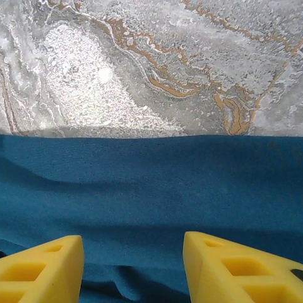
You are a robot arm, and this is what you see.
The cloth at <129, 183>: nearer than 140 mm to the end effector's fingertips? Write 1 for yes and 0 for no.
1
